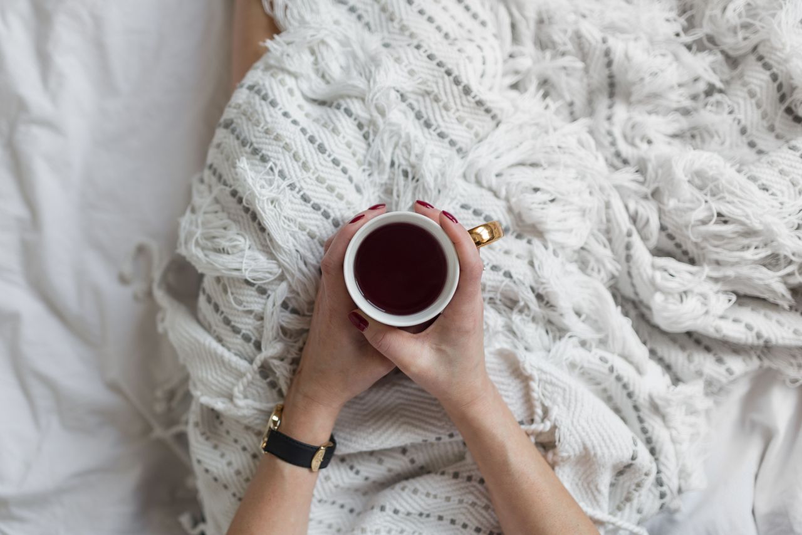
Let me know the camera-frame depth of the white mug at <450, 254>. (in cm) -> Approximately 49.2cm.
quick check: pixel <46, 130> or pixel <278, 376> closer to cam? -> Pixel <278, 376>.
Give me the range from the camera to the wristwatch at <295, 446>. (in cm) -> Approximately 56.8cm.
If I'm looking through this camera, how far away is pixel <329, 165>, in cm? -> Approximately 57.3cm.
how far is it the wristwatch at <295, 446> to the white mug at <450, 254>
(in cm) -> Approximately 20.5cm.
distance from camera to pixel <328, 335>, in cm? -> Approximately 54.3cm.
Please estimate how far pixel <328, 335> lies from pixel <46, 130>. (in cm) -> Approximately 37.1cm.
